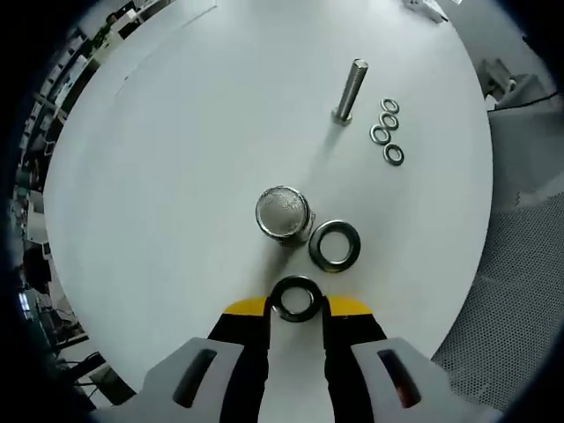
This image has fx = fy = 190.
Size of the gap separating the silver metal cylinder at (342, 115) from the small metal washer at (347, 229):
3.0 inches
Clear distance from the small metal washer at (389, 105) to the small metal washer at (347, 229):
4.2 inches
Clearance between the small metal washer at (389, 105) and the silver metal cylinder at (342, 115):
1.5 inches
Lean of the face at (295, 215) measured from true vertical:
88 deg
